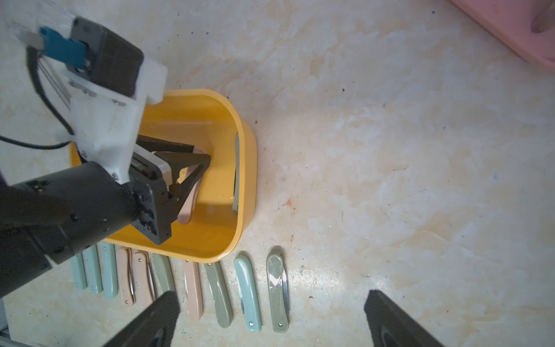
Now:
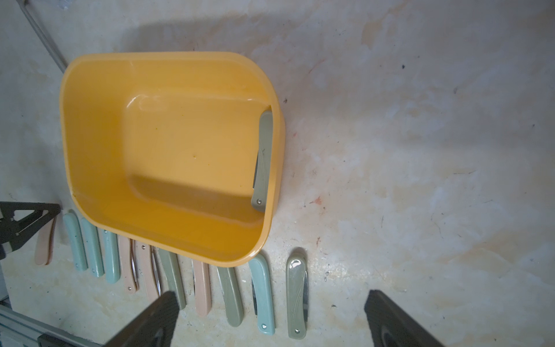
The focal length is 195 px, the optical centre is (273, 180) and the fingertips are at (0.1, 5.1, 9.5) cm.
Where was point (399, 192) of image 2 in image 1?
[353, 189]
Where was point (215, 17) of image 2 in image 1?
[196, 60]
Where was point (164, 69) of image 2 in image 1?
[155, 104]
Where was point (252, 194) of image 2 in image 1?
[233, 202]
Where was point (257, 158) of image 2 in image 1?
[235, 171]
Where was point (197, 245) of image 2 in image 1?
[185, 247]
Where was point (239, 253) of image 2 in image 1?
[220, 249]
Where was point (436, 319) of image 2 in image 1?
[397, 299]
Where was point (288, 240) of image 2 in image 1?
[266, 240]
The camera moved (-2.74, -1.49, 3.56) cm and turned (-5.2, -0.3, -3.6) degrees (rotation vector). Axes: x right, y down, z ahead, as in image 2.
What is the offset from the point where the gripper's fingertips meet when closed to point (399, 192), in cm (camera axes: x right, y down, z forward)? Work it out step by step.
Match in image 1: (353, 189)
Lens distortion: small
Corrected for the turn = (353, 189) rotated by (5.2, 0.3, 3.6) degrees = (354, 176)
Parallax in x = 354 - 399 = -45 px
Pixels from centre = 354 - 273 = 81 px
Depth = (focal length * move right - pixels from centre * move ahead) / parallax = (195 * (-2.74) - 81 * 3.56) / (-45) = (-534.3 - 288.36) / (-45) = -822.66 / (-45) = 18.3 cm
Right of the camera = (x - centre x) * depth / focal length = (399 - 273) * 18.3 / 195 = 11.8 cm
Down from the camera = (y - centre y) * depth / focal length = (192 - 180) * 18.3 / 195 = 1.1 cm
Offset = (right, down, depth) - fingertips = (11.8, 1.1, 18.3) - (0.1, 5.1, 9.5) = (11.7, -4.0, 8.8) cm
Between the fingers? no
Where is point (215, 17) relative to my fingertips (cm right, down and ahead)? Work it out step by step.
Match in image 1: (196, 60)
Lens distortion: small
Corrected for the turn = (196, 60) rotated by (5.2, 0.3, 3.6) degrees = (201, 29)
Parallax in x = 201 - 215 = -14 px
Pixels from centre = 201 - 273 = -72 px
Depth = (focal length * move right - pixels from centre * move ahead) / parallax = (195 * (-2.74) - (-72) * 3.56) / (-14) = (-534.3 - (-256.32)) / (-14) = -277.98 / (-14) = 19.9 cm
Right of the camera ~ -6.0 cm
Down from the camera ~ -15.6 cm
Offset = (right, down, depth) - fingertips = (-6.0, -15.6, 19.9) - (0.1, 5.1, 9.5) = (-6.1, -20.7, 10.4) cm
Between the fingers? no
